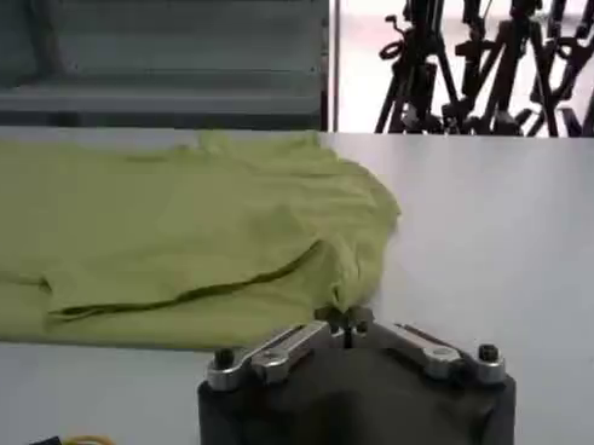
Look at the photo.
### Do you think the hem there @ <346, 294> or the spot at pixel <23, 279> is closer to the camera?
The hem there @ <346, 294>.

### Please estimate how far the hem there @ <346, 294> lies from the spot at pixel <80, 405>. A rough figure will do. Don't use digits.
Fourteen centimetres.

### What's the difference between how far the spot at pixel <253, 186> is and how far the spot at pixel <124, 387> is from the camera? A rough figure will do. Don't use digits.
Twenty centimetres.

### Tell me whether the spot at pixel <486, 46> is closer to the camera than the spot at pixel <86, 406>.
No.

